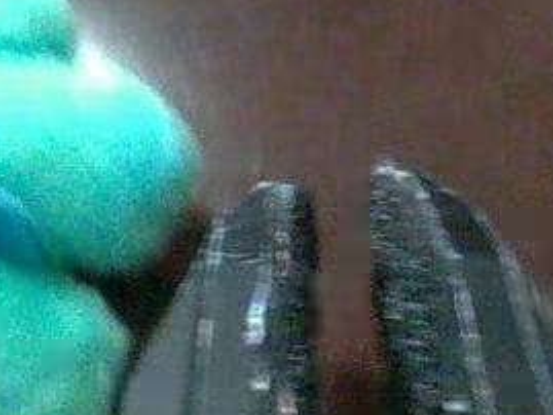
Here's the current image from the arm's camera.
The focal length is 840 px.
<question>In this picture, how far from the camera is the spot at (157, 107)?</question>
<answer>5.2 inches</answer>
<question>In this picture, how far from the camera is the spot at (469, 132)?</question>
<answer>6.5 inches</answer>
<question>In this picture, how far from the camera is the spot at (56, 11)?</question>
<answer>5.6 inches</answer>
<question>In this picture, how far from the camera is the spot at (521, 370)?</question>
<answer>3.0 inches</answer>
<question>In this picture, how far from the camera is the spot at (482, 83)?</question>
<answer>6.7 inches</answer>
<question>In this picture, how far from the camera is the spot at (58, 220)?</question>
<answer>4.7 inches</answer>
